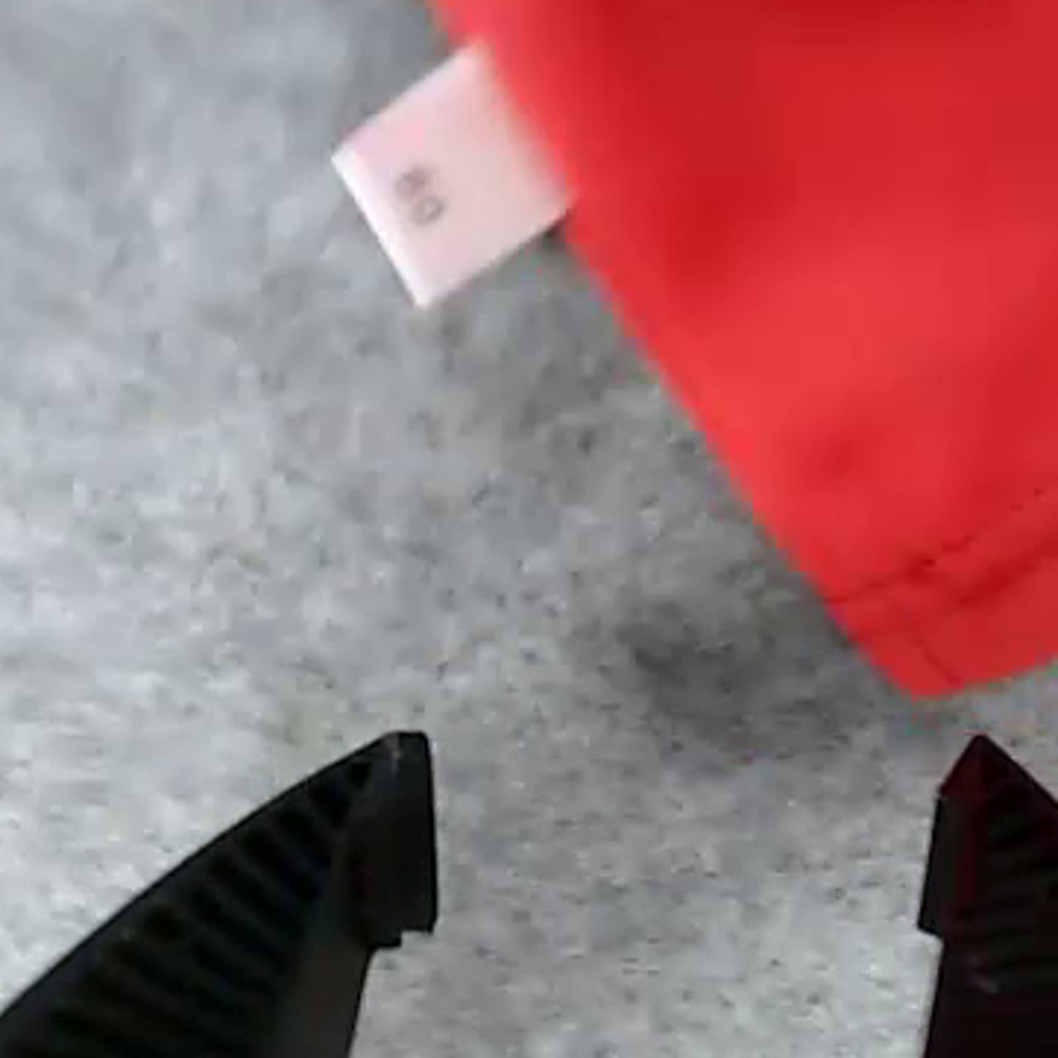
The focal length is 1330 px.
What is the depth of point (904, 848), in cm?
16.8
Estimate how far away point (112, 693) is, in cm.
15.8
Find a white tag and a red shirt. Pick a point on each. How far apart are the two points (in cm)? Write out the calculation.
White tag: pixel (449, 183), depth ≈ 12.3 cm
Red shirt: pixel (1018, 197), depth ≈ 12.5 cm
Offset in the image plane ≈ 5.3 cm
Depth offset = 12.5 − 12.3 = 0.2 cm
Distance = √(offset in the image plane² + depth offset²) = √(5.3² + 0.2²) = 5.3 cm
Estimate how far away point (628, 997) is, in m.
0.184
